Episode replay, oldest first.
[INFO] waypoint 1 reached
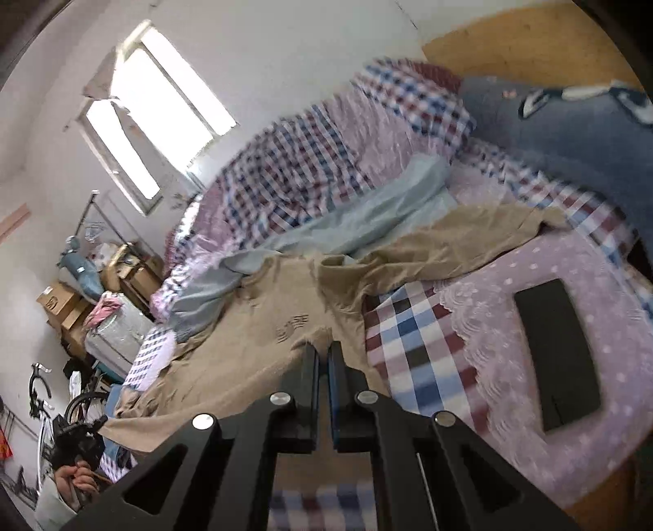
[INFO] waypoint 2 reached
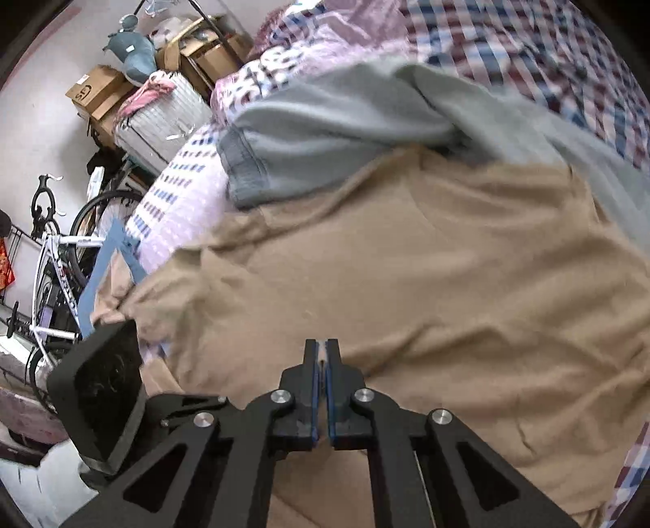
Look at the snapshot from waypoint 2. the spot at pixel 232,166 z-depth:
28 cm
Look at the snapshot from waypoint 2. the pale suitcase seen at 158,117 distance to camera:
76 cm
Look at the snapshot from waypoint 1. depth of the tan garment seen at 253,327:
52 cm
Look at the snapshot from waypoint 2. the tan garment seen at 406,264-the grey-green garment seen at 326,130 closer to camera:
The tan garment
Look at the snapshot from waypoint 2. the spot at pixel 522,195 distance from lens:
15 cm
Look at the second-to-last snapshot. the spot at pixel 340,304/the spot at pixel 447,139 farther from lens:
The spot at pixel 447,139
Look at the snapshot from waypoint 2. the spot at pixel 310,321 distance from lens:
21 cm
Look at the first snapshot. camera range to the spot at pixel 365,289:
39 cm
